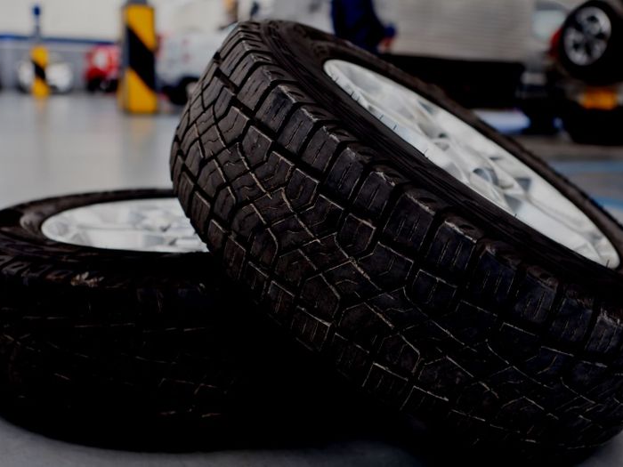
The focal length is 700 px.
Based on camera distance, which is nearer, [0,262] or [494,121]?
[0,262]

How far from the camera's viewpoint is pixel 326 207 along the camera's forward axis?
2.46 ft

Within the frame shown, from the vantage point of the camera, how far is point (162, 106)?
29.9 feet

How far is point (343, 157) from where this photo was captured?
29.5 inches

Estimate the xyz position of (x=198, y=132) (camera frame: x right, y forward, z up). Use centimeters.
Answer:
(-15, 94, 14)

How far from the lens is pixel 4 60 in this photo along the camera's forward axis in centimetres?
1467

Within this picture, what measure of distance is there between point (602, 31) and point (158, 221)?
4554 millimetres

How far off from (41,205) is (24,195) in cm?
150

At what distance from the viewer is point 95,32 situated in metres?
15.7

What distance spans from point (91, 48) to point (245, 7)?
6463 millimetres

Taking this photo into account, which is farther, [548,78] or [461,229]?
[548,78]

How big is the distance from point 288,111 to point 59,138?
4373mm

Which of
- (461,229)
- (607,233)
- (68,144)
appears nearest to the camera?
(461,229)

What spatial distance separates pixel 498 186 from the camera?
1.25m

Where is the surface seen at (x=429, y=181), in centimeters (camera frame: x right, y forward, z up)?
(13, 78, 6)

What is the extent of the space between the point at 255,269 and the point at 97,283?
0.67 ft

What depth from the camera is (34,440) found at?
2.92ft

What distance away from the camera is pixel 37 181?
2.99 meters

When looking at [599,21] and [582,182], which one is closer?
[582,182]

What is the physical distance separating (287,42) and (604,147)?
16.7 feet

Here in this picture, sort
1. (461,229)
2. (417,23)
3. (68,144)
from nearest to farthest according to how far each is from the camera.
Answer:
(461,229) < (68,144) < (417,23)

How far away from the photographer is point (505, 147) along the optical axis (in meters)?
1.36

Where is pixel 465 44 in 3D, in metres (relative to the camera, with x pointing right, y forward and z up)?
(1.25, 5.76, 1.55)
